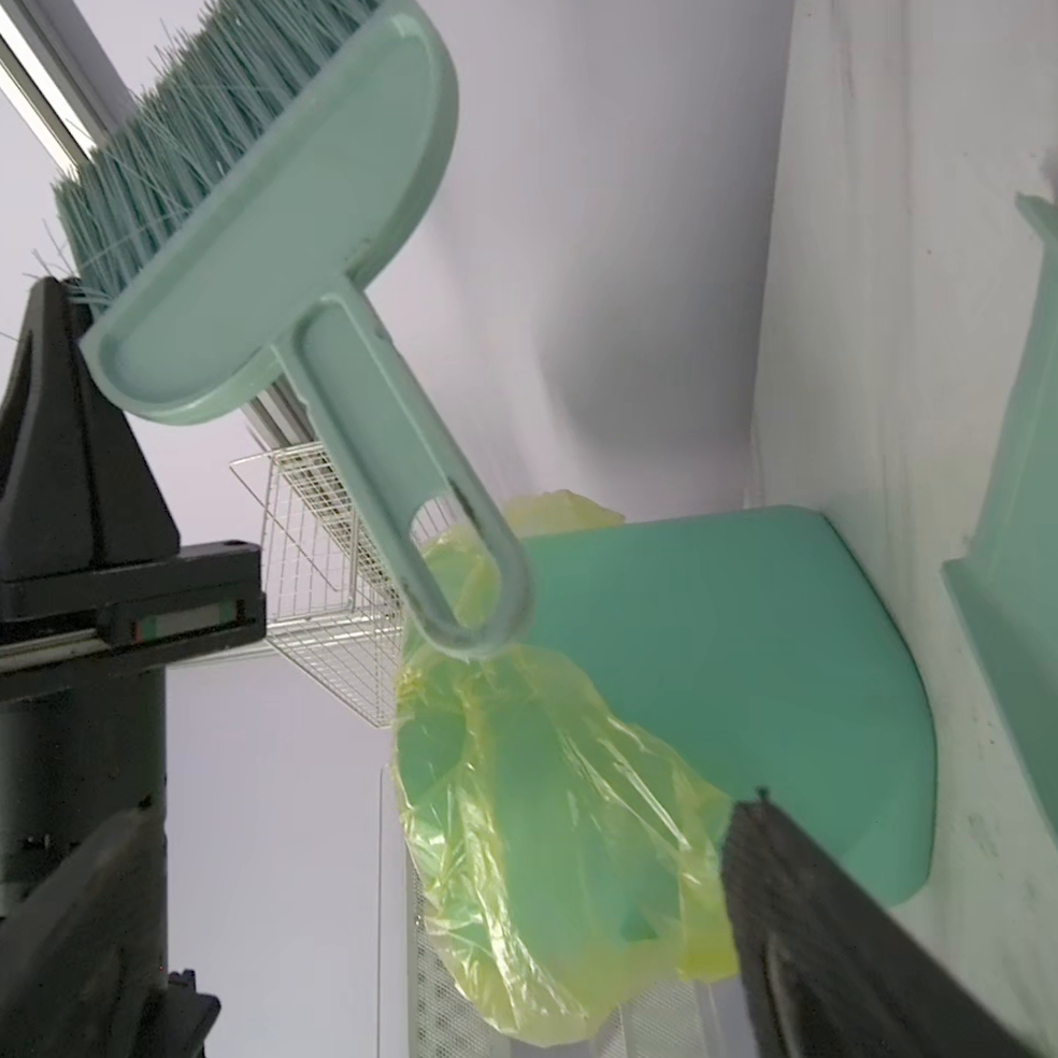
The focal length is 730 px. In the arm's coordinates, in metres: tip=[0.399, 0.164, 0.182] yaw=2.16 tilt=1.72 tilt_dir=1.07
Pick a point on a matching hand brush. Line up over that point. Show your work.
Matching hand brush: at (247, 201)
Spot straight below the gripper: right of the image
Error right in the image ≈ -0.003 m
Error up in the image ≈ -0.132 m
Image right, in the arm's axes = (cos(yaw), sin(yaw)) = (cos(2.16), sin(2.16)) = (-0.556, 0.831)
Image up, in the arm's axes = (-sin(yaw), cos(yaw)) = (-0.831, -0.556)
Move = error right * image right + error up * image up = -0.003 * (-0.556, 0.831) + (-0.132) * (-0.831, -0.556) = (0.111, 0.071) m
Target = tip + move = (0.399, 0.164) + (0.111, 0.071) = (0.510, 0.235) m
Length of the move = sqrt(0.111^2 + 0.071^2) = 0.132 m
Lined up to begin with (within 0.02 m)? 0.132 >= 0.02, so no
